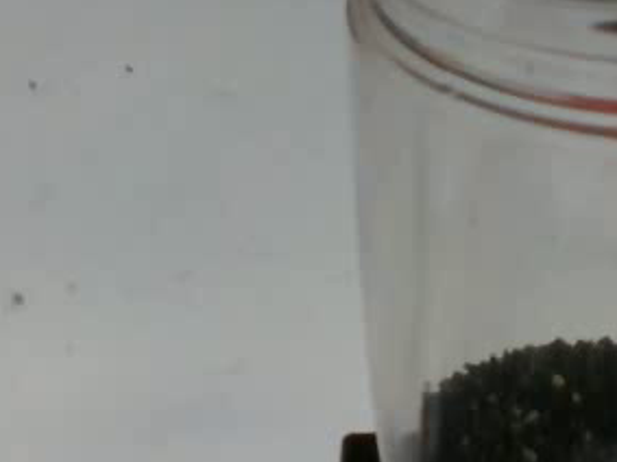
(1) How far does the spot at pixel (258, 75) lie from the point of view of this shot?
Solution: It's about 54.7 centimeters away.
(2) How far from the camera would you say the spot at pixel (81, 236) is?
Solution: It's 45.2 centimeters away.
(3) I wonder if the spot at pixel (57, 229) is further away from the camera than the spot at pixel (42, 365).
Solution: yes
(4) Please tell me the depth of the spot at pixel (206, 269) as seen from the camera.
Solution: The depth is 43.1 centimeters.
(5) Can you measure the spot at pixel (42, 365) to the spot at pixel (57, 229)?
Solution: Close to 7.5 centimeters.
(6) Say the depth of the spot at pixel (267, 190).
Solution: The spot at pixel (267, 190) sits about 47.0 centimeters away.
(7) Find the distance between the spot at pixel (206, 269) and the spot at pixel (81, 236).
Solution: ~5.0 centimeters
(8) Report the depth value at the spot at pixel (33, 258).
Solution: Looks like 44.3 centimeters.
